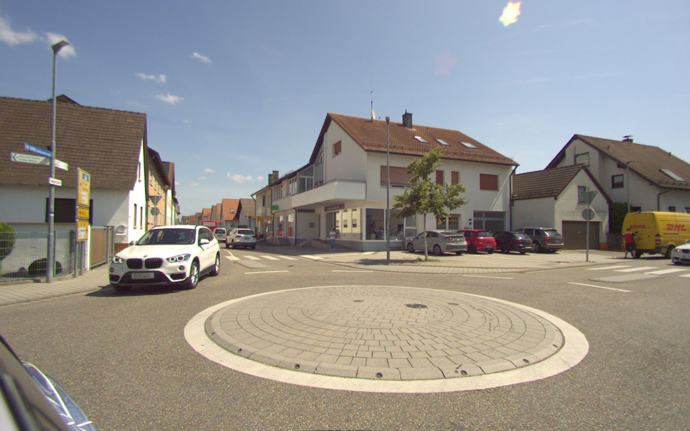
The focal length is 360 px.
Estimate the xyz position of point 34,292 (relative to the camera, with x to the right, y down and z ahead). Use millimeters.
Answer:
(-7100, 1762, 8351)

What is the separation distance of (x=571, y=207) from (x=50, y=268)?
97.5ft

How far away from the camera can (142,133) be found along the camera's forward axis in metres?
20.3

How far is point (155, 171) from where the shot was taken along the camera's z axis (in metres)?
31.3

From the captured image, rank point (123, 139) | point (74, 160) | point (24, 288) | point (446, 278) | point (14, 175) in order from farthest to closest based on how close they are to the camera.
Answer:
1. point (123, 139)
2. point (74, 160)
3. point (14, 175)
4. point (446, 278)
5. point (24, 288)

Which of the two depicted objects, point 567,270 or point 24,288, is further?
point 567,270

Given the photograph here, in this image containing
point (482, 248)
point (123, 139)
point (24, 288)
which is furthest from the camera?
point (482, 248)

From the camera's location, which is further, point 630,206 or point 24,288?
point 630,206

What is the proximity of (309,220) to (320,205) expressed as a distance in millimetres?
4569

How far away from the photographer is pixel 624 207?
94.1ft

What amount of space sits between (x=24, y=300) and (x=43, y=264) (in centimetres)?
476

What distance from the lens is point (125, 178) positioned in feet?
59.1

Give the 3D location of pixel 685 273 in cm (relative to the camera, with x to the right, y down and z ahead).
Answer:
(1228, 203, 1273)

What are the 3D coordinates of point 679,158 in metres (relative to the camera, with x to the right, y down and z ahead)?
(33.18, -5.26, 35.08)

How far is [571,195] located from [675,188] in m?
9.51

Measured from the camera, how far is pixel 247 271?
12.9m

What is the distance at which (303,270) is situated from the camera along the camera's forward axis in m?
13.0

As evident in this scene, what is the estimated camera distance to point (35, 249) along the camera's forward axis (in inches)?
481

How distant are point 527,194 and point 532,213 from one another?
5.22 ft

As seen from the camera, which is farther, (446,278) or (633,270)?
(633,270)

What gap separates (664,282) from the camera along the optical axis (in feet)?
34.8

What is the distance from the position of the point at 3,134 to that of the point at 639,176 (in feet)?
138

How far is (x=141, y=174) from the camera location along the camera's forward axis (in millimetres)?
21853
